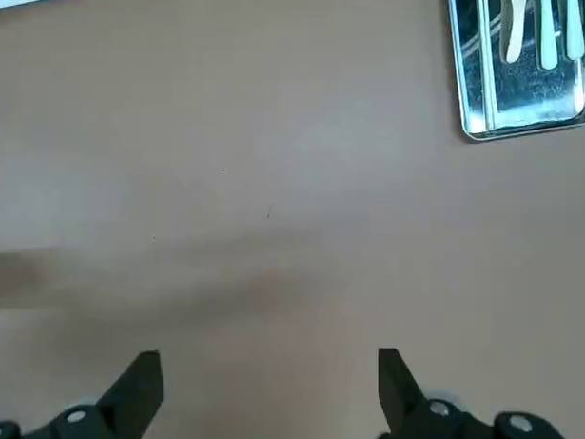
Q1. I'd like the distance from the camera to the spot at (355,290). Tell me briefly.
A1. Roughly 22.9 in from the viewpoint.

Q2. distance camera the spot at (303,165)
Tell me briefly.
A2. About 22.4 in.

Q3. For this image, determine the depth of the spot at (538,105). Tell me briefly.
A3. The camera is 21.6 in from the spot at (538,105).

Q4. Would the spot at (124,47) be more than 10 in from the camera in this shot?
A4. yep

Q5. I'd like the distance from the camera to the spot at (121,218). Tell me briefly.
A5. Maybe 23.0 in.

